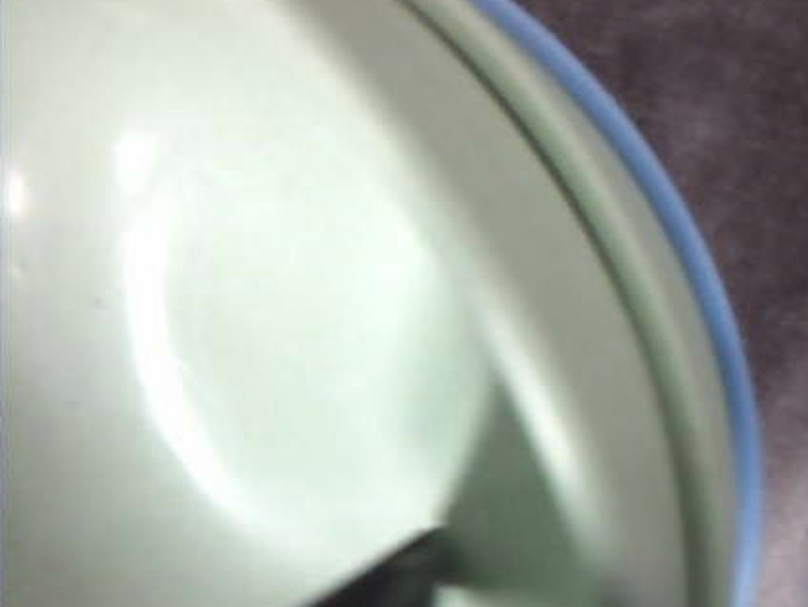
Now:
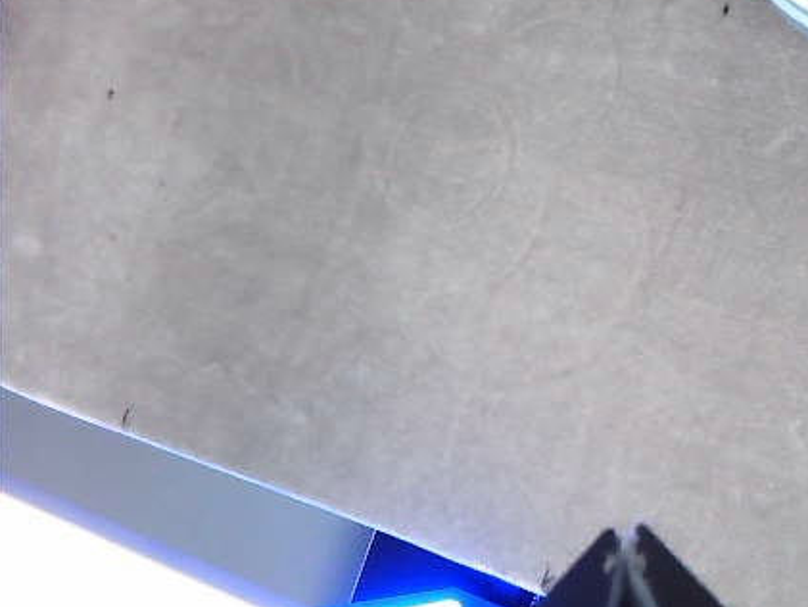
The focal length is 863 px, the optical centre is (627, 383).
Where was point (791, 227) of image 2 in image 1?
out of view
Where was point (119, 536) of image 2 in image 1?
out of view
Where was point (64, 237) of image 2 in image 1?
out of view
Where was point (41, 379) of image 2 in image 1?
out of view
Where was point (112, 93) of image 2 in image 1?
out of view
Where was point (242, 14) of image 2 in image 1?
out of view
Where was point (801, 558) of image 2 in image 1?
out of view
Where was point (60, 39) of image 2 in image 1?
out of view
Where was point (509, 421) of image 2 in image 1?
out of view
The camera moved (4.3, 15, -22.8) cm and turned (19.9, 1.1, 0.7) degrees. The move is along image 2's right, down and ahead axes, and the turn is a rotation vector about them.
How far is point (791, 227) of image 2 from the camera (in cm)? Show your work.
Match in image 1: out of view, so can't triangulate
Estimated depth ≈ 35.0 cm
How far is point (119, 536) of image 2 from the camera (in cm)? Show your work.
Match in image 1: out of view, so can't triangulate
Estimated depth ≈ 41.4 cm
